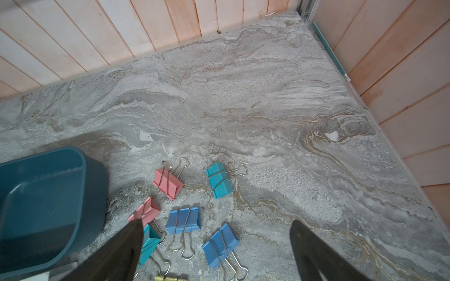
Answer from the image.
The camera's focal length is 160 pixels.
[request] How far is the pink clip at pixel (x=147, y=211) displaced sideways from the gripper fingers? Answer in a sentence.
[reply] The sideways correction needed to align the end effector with the pink clip at pixel (x=147, y=211) is 11.4 cm left.
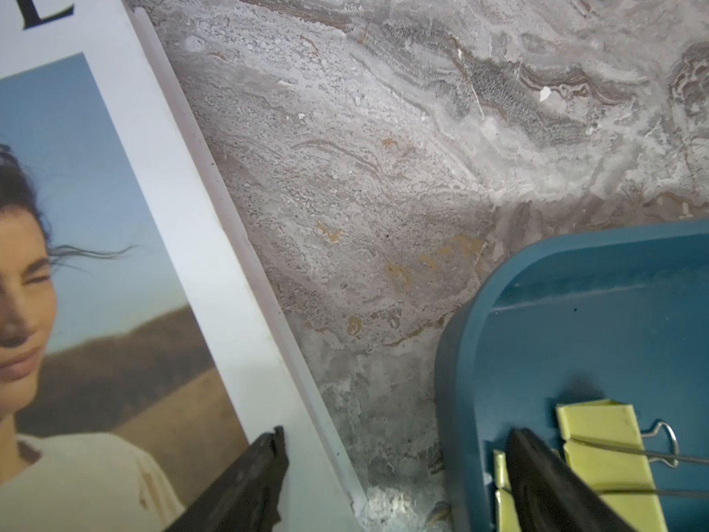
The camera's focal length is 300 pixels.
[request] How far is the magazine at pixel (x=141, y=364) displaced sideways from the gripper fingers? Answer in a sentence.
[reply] The sideways correction needed to align the end effector with the magazine at pixel (x=141, y=364) is 8.2 cm left.
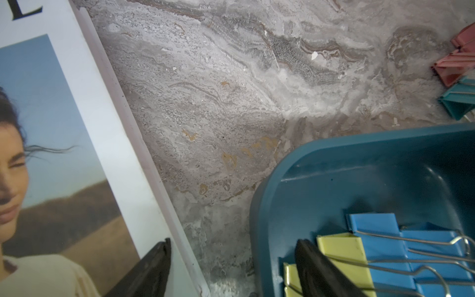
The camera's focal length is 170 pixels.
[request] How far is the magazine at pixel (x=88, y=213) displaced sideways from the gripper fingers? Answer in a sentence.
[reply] The sideways correction needed to align the end effector with the magazine at pixel (x=88, y=213) is 8.1 cm left.
